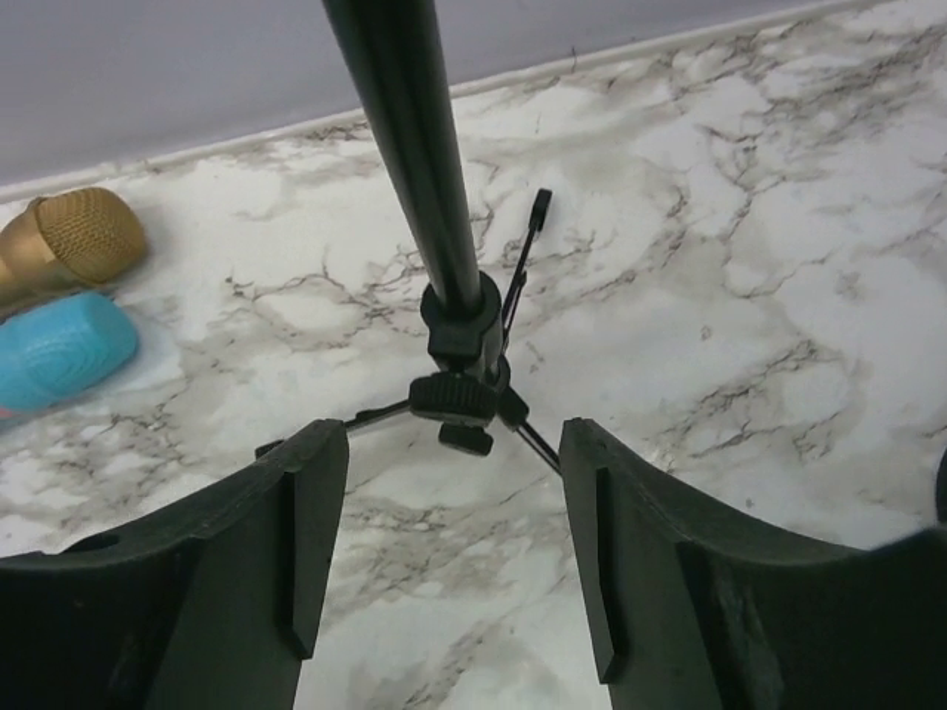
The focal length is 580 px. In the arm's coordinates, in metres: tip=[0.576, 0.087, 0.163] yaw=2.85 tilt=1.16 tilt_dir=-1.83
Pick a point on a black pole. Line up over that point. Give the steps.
Black pole: pixel (389, 40)
Where the gripper would land: (482, 479)
Gap right in the image ≈ -0.001 m
Gap up in the image ≈ 0.046 m
Image right, in the arm's axes = (cos(yaw), sin(yaw)) = (cos(2.85), sin(2.85)) = (-0.958, 0.287)
Image up, in the arm's axes = (-sin(yaw), cos(yaw)) = (-0.287, -0.958)
Move = gap right × image right + gap up × image up = -0.001 × (-0.958, 0.287) + 0.046 × (-0.287, -0.958) = (-0.012, -0.044) m
New position = tip + move = (0.576, 0.087) + (-0.012, -0.044) = (0.564, 0.043) m
Distance to move = √((-0.012)² + (-0.044)²) = 0.046 m
Lined up to begin with (within 0.02 m)? 0.046 ≥ 0.02, so no
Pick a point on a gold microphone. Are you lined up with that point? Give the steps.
Gold microphone: pixel (74, 240)
Where the gripper would land: (482, 479)
Gap right in the image ≈ -0.193 m
Gap up in the image ≈ 0.110 m
Image right, in the arm's axes = (cos(yaw), sin(yaw)) = (cos(2.85), sin(2.85)) = (-0.958, 0.287)
Image up, in the arm's axes = (-sin(yaw), cos(yaw)) = (-0.287, -0.958)
Move = gap right × image right + gap up × image up = -0.193 × (-0.958, 0.287) + 0.110 × (-0.287, -0.958) = (0.153, -0.161) m
New position = tip + move = (0.576, 0.087) + (0.153, -0.161) = (0.729, -0.074) m
Distance to move = √(0.153² + (-0.161)²) = 0.222 m
Lined up (within 0.02 m)? 0.222 ≥ 0.02, so no
